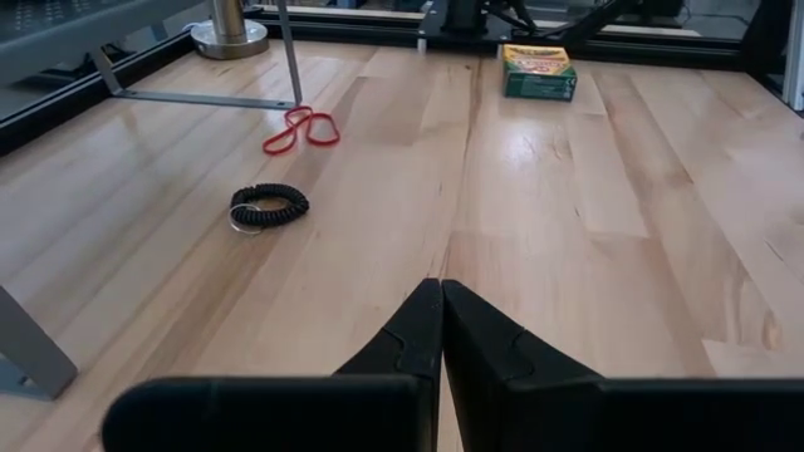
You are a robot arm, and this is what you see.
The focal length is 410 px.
If you were aiming the camera, would you swing it right or left to put the black coil dead centre?
Answer:
left
One statement says the black coil is right of the image centre; another says it is left. Which should be rejected, the first or the second?
Answer:
the first
